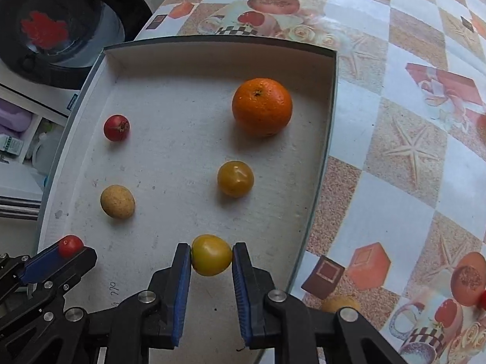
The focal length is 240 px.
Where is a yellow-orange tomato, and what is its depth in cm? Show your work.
Location: (235, 178)
Opposite edges: (235, 160), (235, 198)
Apparent size = 198 − 160 = 38 px
Physical size ≈ 2.3 cm
Distance = focal length × physical size ÷ apparent size = 240 × 2.3 ÷ 38 = 14.5 cm
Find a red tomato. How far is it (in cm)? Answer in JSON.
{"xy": [116, 127], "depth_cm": 17.9}
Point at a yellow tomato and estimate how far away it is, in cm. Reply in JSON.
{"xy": [211, 254], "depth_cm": 11.4}
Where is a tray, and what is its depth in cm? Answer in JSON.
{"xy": [80, 174], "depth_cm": 21.2}
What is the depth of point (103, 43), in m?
0.611
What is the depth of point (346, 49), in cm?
14.7
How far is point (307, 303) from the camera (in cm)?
13.4
